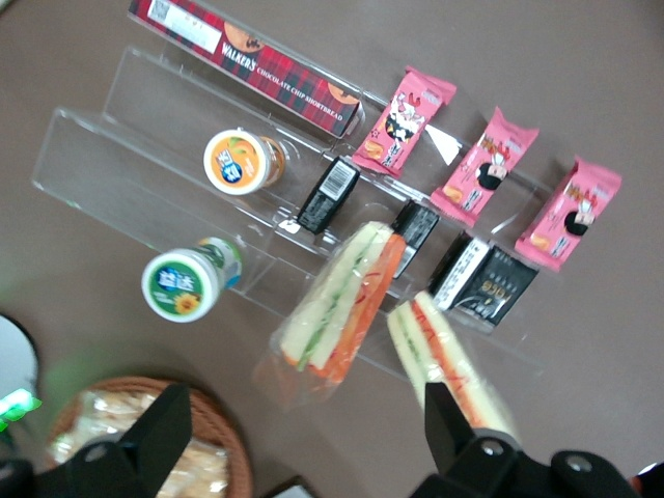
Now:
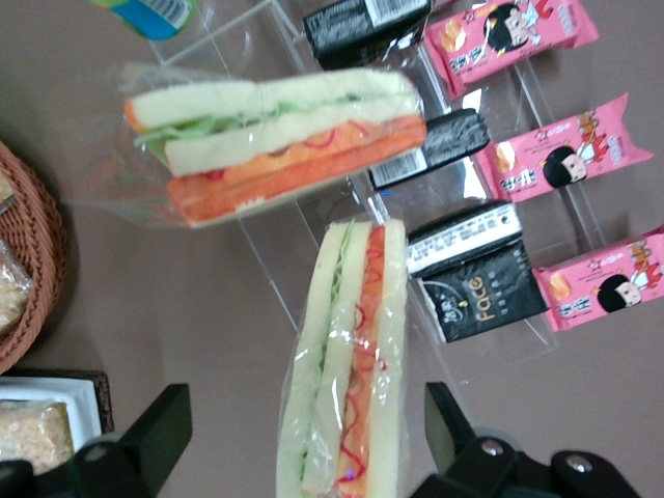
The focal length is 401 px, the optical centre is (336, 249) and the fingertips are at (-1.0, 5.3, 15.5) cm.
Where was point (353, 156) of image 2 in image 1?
[380, 289]
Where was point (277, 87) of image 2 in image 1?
[326, 290]
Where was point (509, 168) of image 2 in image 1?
[460, 197]
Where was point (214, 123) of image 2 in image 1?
[318, 334]
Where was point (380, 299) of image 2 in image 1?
[441, 343]
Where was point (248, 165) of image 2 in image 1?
[342, 337]
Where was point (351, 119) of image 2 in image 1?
[366, 273]
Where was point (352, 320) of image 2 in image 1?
[435, 365]
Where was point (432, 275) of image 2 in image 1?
[459, 298]
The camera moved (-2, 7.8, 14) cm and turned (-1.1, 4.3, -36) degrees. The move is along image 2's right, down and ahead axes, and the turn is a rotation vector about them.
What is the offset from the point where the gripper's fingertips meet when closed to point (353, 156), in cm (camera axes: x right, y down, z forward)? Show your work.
Same point in image 1: (380, 289)
Lens distortion: small
With the camera's turn undone = (380, 289) rotated by (1.1, -4.3, 36) degrees = (322, 291)
Shift in y = 291 - 156 = 135 px
Pixels from centre = 291 - 249 = 42 px
Depth = (focal length × move down - pixels from centre × move ahead) / shift = (401 × 7.8 - 42 × 14) / 135 = (3127.8 - 588) / 135 = 2539.8 / 135 = 18.8 cm
Right of the camera = (x - centre x) × depth / focal length = (353 - 336) × 18.8 / 401 = 0.8 cm
Down from the camera = (y - centre y) × depth / focal length = (156 - 249) × 18.8 / 401 = -4.4 cm
From the fingertips = (right, down, depth) - fingertips = (0.8, -4.4, 18.8) - (-1.0, 5.3, 15.5) = (1.8, -9.7, 3.3) cm
If I closed now, would that point be between the fingertips? no
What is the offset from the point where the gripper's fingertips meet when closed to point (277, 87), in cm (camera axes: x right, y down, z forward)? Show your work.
Same point in image 1: (326, 290)
Lens distortion: small
With the camera's turn undone = (326, 290) rotated by (1.1, -4.3, 36) degrees = (278, 260)
Shift in y = 260 - 87 = 173 px
Pixels from centre = 260 - 249 = 11 px
Depth = (focal length × move down - pixels from centre × move ahead) / shift = (401 × 7.8 - 11 × 14) / 173 = (3127.8 - 154) / 173 = 2973.8 / 173 = 17.2 cm
Right of the camera = (x - centre x) × depth / focal length = (277 - 336) × 17.2 / 401 = -2.5 cm
Down from the camera = (y - centre y) × depth / focal length = (87 - 249) × 17.2 / 401 = -6.9 cm
From the fingertips = (right, down, depth) - fingertips = (-2.5, -6.9, 17.2) - (-1.0, 5.3, 15.5) = (-1.5, -12.2, 1.7) cm
If I closed now, would that point be between the fingertips? no
